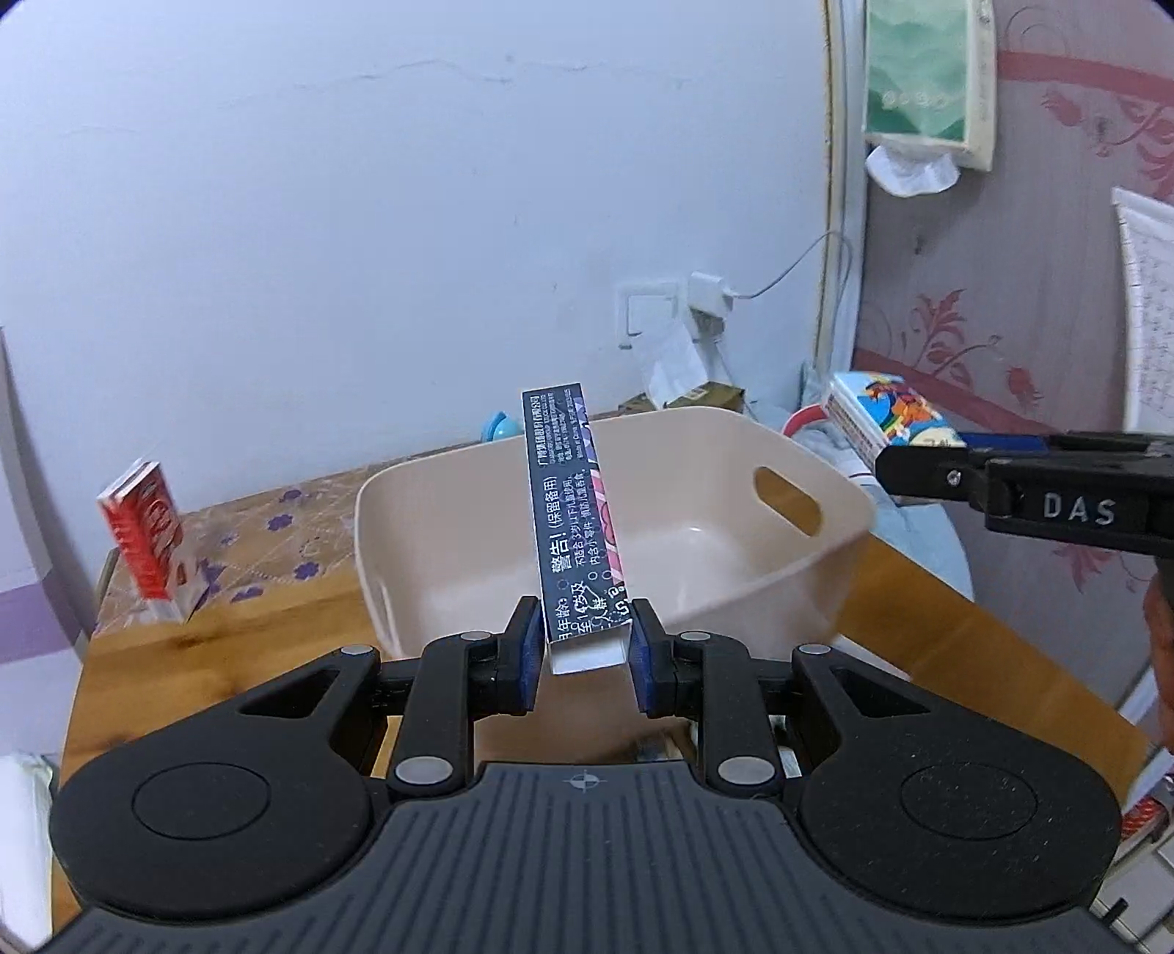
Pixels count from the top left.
Operator: Turning the camera which way, left or right, would fail to move the red carton at (136, 505) toward the centre of the frame?
Robot: Right.
Operator: Between the red carton at (136, 505) and the image centre, which has the smaller pixel x-coordinate, the object or the centre?
Robot: The object.
